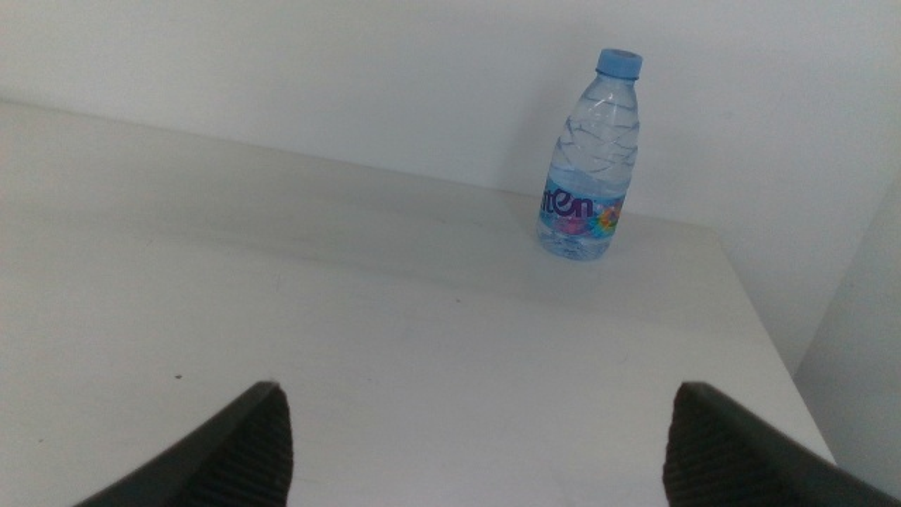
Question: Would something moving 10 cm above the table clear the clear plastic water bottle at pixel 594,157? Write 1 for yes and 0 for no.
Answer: 0

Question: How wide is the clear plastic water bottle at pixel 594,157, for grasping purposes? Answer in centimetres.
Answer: 6.2 cm.

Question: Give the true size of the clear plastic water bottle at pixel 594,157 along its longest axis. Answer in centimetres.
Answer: 16.8 cm.

